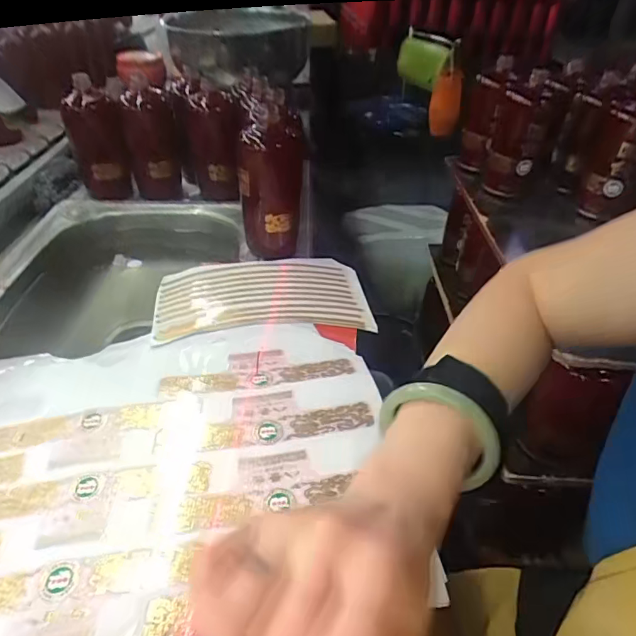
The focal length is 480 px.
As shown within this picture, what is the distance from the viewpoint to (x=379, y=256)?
128.4 cm

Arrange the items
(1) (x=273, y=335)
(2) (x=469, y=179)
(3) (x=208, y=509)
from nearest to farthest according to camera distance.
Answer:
1. (3) (x=208, y=509)
2. (1) (x=273, y=335)
3. (2) (x=469, y=179)

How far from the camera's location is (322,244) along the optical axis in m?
1.201

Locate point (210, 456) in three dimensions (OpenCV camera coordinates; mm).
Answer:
(-88, 114, 394)

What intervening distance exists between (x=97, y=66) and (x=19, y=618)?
1.277 metres

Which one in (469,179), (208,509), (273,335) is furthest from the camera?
(469,179)

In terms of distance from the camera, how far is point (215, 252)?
0.821 metres

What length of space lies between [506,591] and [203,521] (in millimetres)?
265

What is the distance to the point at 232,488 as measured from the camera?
1.226ft

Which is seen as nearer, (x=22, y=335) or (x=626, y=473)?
(x=626, y=473)

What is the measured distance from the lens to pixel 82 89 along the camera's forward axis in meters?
0.739

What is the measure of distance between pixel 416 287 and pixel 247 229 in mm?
755

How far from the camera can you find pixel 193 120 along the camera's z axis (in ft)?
2.541

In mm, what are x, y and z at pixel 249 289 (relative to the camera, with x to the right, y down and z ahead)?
(-86, -36, 596)

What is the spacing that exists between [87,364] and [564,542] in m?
0.738

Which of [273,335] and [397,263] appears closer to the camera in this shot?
[273,335]

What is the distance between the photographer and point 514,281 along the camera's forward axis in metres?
0.348

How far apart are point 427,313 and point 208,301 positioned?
67.7cm

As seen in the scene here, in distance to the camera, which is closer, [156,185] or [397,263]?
[156,185]

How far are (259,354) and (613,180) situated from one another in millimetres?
621

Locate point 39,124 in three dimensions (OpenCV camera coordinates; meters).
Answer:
(-0.598, -0.416, 1.024)

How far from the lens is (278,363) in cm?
48.8

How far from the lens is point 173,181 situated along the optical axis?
2.659 ft
